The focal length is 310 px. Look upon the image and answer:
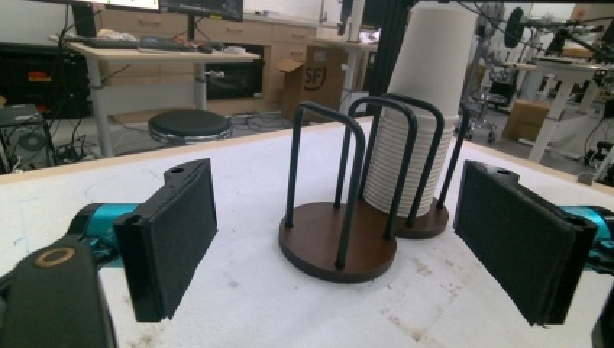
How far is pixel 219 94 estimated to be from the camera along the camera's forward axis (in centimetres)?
261.0

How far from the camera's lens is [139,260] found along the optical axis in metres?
0.06

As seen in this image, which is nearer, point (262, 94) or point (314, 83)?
point (314, 83)

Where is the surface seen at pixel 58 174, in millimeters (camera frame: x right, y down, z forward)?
(-280, 2, 352)

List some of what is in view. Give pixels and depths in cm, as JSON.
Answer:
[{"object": "holder", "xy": [338, 251], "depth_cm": 24.1}]

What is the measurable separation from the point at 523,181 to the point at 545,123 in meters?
2.54

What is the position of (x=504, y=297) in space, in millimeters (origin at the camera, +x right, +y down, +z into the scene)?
(159, 100, 249)

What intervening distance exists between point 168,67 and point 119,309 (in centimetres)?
210.1

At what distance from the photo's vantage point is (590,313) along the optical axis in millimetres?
244

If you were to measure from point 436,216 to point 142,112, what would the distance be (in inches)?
85.53

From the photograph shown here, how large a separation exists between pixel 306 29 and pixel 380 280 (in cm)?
289.1

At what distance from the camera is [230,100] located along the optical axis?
8.810 ft

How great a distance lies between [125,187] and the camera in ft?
1.11

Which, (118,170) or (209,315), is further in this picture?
(118,170)

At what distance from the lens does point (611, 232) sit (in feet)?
0.23

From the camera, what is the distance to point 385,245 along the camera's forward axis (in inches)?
10.86

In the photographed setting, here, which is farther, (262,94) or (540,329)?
(262,94)

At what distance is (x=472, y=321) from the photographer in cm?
22.3
